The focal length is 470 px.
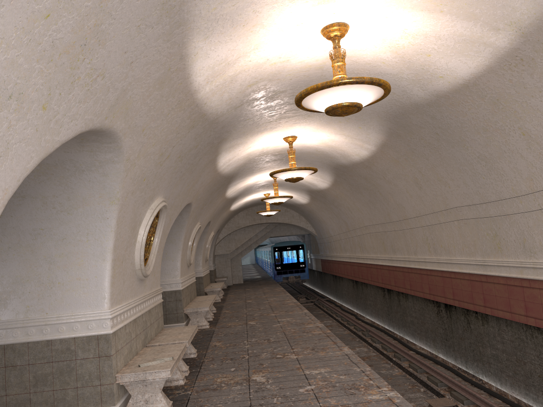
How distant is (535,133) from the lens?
555cm

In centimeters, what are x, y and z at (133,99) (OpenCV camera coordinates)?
(-116, -88, 396)

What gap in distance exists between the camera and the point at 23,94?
100 inches

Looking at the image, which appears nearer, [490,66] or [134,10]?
[134,10]

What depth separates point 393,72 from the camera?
6.12 m

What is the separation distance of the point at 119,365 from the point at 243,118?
3970 millimetres

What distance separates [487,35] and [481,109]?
1.45 m

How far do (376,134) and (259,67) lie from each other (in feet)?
12.4

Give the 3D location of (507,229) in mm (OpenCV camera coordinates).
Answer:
(3556, 388, 7094)

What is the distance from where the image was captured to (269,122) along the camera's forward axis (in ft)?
27.0

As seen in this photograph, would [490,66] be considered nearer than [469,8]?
No

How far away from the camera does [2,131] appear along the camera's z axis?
2.52m

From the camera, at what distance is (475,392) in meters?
7.37

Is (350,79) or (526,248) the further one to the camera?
(526,248)

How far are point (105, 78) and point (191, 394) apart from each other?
13.9ft

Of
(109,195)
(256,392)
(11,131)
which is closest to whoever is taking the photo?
(11,131)

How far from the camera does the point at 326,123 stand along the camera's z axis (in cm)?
879

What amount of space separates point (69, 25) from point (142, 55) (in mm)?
989

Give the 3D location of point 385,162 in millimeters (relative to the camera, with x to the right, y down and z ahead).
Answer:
(2368, -856, 9790)

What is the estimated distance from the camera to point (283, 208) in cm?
2416

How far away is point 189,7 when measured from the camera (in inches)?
138

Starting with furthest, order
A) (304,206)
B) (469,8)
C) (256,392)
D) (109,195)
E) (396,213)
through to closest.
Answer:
(304,206)
(396,213)
(256,392)
(109,195)
(469,8)

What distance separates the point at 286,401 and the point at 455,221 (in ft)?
16.5
